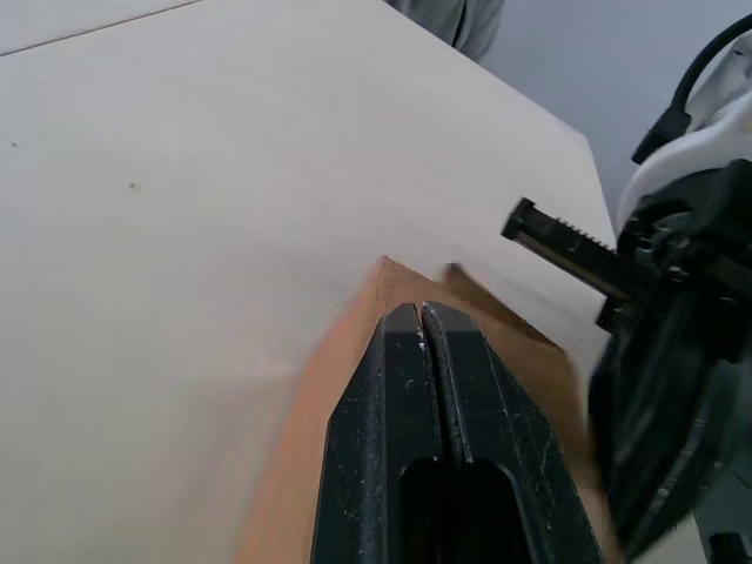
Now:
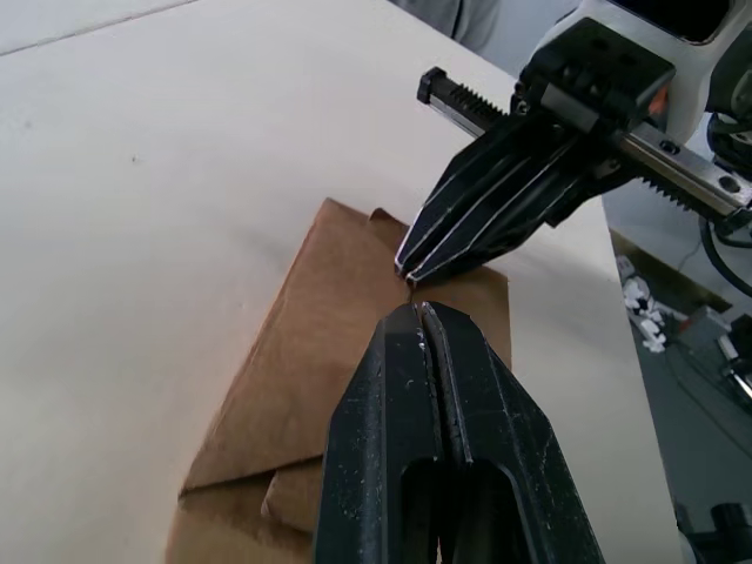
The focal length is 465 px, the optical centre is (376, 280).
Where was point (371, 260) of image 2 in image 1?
hidden
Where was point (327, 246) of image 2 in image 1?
hidden
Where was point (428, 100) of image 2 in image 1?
moved
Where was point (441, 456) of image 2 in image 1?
on the gripper
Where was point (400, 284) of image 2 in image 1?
hidden
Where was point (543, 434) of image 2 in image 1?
on the gripper
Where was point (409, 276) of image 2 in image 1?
hidden
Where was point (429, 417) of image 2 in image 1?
on the gripper
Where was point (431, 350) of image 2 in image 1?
on the gripper
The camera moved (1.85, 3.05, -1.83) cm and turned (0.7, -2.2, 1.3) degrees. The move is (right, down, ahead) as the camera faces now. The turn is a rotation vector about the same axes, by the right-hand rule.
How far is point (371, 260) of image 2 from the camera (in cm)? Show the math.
In image 1: hidden, so can't triangulate
Depth by eye: about 12.6 cm
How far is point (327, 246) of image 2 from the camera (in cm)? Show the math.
In image 1: hidden, so can't triangulate
Depth by eye: about 12.7 cm
